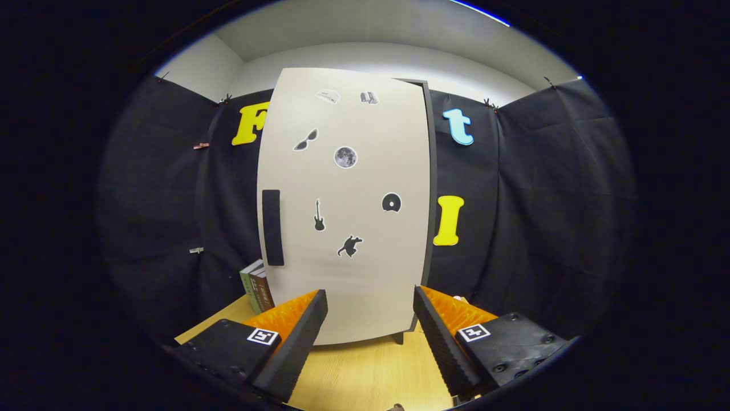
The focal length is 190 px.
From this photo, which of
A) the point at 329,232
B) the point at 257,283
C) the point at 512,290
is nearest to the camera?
the point at 329,232

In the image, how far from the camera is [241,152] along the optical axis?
2.450 feet

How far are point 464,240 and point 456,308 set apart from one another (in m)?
0.929

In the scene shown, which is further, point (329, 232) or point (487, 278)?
point (487, 278)

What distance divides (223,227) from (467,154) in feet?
4.589

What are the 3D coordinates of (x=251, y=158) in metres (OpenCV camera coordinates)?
(-0.585, -0.310, 0.757)

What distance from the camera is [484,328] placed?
6.2 cm

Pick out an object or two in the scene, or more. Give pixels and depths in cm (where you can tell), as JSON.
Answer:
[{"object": "cabinet", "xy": [348, 205], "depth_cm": 30.5}, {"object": "dark vertical handle", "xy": [272, 228]}, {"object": "square marker", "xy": [263, 337], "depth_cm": 6.0}, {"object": "wooden table", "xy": [370, 377]}]

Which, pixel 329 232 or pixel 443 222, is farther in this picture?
pixel 443 222

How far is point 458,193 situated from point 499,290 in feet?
2.355

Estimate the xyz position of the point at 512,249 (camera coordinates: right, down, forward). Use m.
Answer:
(0.806, 0.234, 0.814)

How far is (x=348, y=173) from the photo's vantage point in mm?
300

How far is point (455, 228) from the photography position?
0.894 m

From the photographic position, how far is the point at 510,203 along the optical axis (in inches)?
33.46

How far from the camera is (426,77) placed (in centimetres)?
85.3

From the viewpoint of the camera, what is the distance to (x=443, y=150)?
0.858 m

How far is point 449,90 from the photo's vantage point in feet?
2.848

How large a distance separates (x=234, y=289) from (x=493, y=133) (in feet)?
6.262
